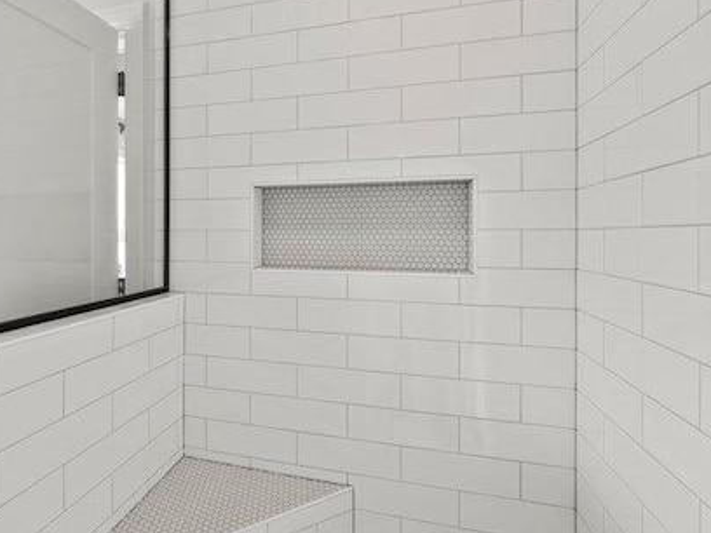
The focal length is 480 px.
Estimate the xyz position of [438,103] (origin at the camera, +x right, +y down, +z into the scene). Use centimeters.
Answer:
(23, -48, 143)

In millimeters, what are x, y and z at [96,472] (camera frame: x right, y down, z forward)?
(-641, 508, 1125)

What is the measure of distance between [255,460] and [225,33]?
4.71ft

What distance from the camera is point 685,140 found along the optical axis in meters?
0.88

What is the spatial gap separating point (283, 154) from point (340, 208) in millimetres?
261

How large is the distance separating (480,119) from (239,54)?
0.80m

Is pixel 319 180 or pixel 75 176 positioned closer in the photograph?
pixel 75 176

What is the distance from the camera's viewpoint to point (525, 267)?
4.68 ft

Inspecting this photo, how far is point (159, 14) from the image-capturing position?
1528 mm

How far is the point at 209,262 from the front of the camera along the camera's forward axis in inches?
62.6

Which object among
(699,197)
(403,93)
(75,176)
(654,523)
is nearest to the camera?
(699,197)

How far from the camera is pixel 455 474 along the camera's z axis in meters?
1.49

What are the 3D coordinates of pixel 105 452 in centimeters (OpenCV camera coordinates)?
(-64, 47, 116)

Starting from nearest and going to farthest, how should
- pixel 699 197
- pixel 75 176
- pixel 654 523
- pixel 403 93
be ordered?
pixel 699 197
pixel 654 523
pixel 75 176
pixel 403 93

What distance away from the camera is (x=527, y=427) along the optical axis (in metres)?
1.45

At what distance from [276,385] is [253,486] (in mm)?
308

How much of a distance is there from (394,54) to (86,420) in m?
1.31

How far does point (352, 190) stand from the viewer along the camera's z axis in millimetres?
1579

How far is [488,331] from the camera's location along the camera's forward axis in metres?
1.46

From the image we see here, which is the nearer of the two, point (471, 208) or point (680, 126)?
point (680, 126)

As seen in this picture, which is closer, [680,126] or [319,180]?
[680,126]

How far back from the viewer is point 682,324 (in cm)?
90

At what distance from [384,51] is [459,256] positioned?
67 centimetres
